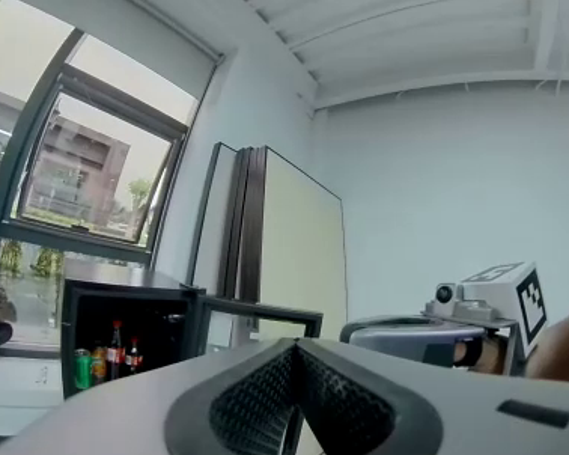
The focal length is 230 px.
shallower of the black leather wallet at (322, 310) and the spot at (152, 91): Not found.
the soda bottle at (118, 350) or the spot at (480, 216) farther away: spot at (480, 216)
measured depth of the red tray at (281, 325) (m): No red tray visible.
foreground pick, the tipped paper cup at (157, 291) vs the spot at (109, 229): Can't see any tipped paper cup.
